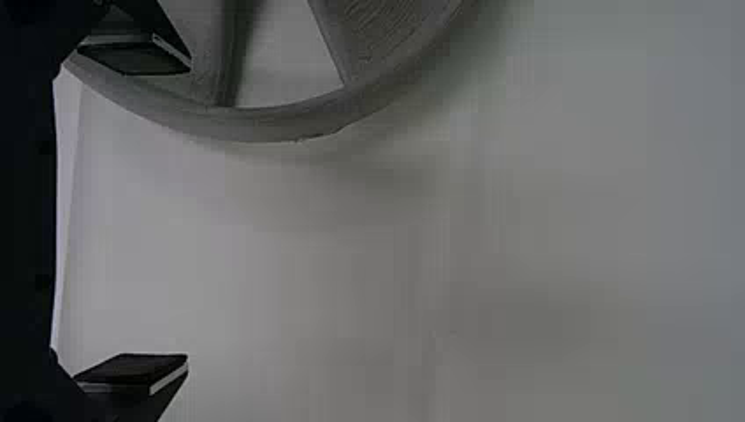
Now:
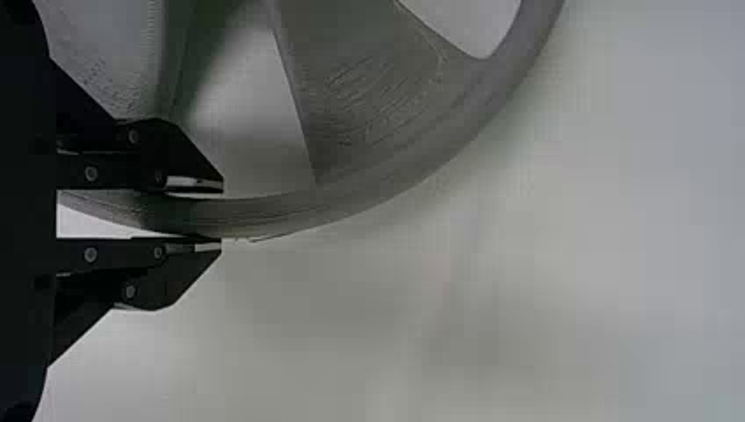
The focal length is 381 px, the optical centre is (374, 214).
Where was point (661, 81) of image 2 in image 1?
out of view
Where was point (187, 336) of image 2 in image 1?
[272, 239]
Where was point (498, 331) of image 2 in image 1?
[514, 197]
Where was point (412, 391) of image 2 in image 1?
[452, 255]
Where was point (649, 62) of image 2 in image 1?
out of view
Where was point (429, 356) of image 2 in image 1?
[462, 225]
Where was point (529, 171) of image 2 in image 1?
[518, 64]
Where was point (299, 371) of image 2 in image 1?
[362, 253]
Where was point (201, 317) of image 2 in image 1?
[280, 223]
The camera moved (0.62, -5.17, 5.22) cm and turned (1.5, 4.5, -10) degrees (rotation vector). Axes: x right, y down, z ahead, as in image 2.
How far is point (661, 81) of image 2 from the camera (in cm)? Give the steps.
In image 1: out of view, so can't triangulate
Estimated depth ~ 20.7 cm
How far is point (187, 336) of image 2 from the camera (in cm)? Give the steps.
In image 1: (272, 239)
Lens distortion: small
With the camera's turn undone = (272, 239) rotated by (-1.5, -4.5, 10) degrees = (235, 228)
Shift in y = 228 - 336 = -108 px
Pixels from centre = 228 - 214 = 14 px
Depth = (focal length * move down - pixels from centre * move ahead) / shift = (381 * (-5.17) - 14 * 5.22) / (-108) = (-1969.77 - 73.08) / (-108) = -2042.85 / (-108) = 18.9 cm
